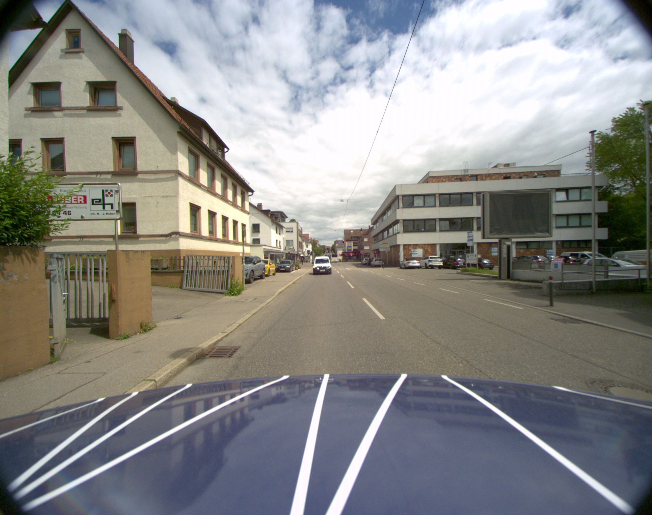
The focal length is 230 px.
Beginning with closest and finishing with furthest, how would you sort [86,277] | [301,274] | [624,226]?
1. [86,277]
2. [301,274]
3. [624,226]

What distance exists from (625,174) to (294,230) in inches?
2186

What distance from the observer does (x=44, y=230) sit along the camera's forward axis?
3.32 meters

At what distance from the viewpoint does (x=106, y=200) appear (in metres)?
4.37

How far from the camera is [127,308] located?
440cm

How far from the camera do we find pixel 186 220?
442 inches

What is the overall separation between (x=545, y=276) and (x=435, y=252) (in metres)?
22.2

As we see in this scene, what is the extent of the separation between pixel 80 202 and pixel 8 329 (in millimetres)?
2654

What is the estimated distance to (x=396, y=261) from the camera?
37.2 metres

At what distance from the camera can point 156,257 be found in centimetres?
1063

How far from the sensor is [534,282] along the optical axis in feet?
41.2

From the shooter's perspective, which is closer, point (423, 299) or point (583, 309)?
point (583, 309)

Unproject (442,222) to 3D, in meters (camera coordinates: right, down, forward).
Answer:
(18.05, -5.81, 35.97)

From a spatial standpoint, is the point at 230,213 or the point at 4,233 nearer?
the point at 4,233

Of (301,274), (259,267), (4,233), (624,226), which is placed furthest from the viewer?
(624,226)

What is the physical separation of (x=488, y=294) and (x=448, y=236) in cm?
2581

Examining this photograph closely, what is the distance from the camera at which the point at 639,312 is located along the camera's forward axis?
6.08 meters

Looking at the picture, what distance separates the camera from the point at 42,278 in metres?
3.16

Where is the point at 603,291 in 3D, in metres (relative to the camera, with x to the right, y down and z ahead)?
(9.52, 1.08, 7.89)

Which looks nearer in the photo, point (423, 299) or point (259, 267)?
point (423, 299)

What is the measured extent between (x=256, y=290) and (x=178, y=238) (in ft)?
14.3

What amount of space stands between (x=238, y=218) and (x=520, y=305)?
1774cm

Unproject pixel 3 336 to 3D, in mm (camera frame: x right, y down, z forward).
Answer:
(-3839, 902, 2714)
